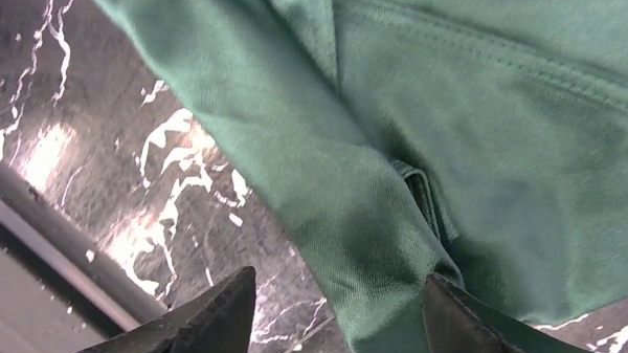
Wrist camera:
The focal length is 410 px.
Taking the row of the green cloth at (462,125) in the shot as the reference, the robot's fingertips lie below it.
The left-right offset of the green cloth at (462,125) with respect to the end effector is 4 cm right.
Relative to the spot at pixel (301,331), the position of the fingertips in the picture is higher.
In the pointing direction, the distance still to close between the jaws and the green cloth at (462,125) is 4 cm.
